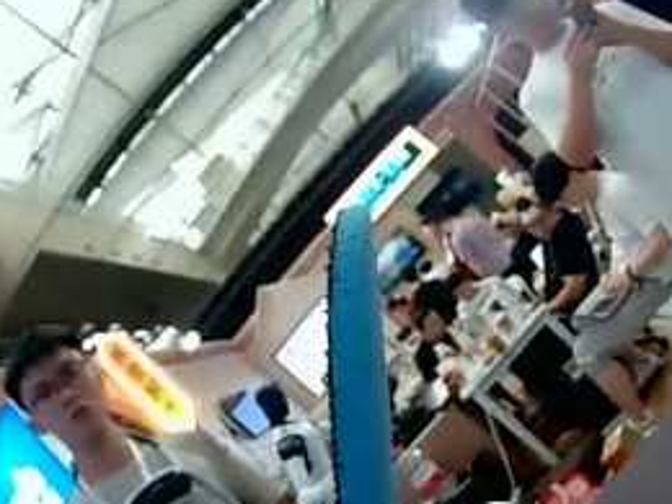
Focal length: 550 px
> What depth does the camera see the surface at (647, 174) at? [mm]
1129 mm, roughly.
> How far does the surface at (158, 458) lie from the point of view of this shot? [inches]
It's roughly 39.6 in from the lens.
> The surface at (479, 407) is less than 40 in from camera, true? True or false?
false
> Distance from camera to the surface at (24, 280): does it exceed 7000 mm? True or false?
false
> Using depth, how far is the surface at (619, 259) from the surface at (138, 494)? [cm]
Best guess: 204.4 cm.
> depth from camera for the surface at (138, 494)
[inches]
Looks like 35.8 in.
